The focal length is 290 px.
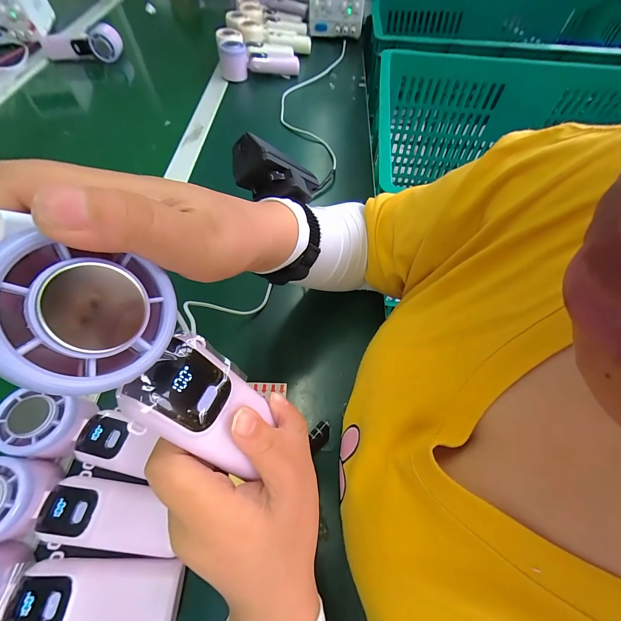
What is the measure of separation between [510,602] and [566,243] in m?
0.173

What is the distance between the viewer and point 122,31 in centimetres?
102.9

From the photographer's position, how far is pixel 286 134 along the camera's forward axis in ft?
1.872

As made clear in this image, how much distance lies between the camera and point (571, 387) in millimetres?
146

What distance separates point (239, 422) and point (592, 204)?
211 mm

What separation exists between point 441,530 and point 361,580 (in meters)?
0.067

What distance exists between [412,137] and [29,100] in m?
1.075

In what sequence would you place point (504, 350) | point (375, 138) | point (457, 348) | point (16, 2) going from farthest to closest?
point (16, 2) → point (375, 138) → point (457, 348) → point (504, 350)

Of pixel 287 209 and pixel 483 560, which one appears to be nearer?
pixel 483 560

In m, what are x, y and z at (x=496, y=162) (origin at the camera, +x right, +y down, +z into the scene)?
(0.120, -0.096, 0.189)

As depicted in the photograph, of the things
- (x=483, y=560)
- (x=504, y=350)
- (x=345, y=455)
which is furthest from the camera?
(x=345, y=455)

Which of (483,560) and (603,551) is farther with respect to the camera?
(483,560)

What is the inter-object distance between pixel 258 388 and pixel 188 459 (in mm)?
163

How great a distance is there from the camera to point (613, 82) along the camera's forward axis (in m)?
0.577

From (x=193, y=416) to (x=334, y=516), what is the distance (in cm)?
18.9

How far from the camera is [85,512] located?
0.221 meters

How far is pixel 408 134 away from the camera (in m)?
0.721

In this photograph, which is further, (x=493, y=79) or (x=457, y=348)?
(x=493, y=79)

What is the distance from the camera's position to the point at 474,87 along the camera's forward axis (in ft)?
2.019

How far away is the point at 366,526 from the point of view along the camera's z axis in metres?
0.193

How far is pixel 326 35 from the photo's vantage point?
767 millimetres

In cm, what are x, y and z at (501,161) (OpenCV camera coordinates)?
(12.2, -9.6, 18.7)

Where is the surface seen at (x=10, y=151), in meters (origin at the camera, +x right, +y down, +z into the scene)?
(-0.973, -0.516, 0.950)
